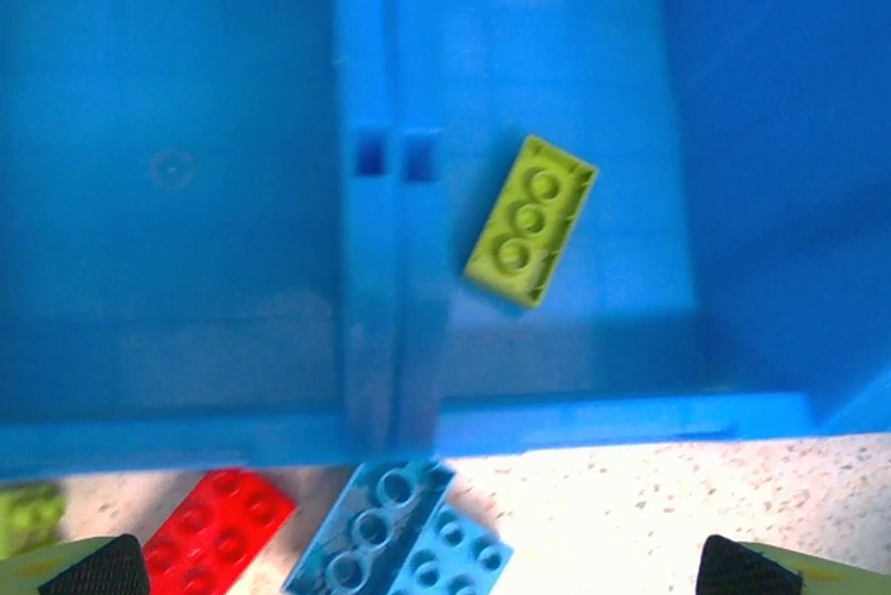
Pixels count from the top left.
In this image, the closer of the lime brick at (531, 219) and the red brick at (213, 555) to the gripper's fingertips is the red brick.
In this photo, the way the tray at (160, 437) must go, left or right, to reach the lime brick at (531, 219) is right.
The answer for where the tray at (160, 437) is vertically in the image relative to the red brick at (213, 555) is up.
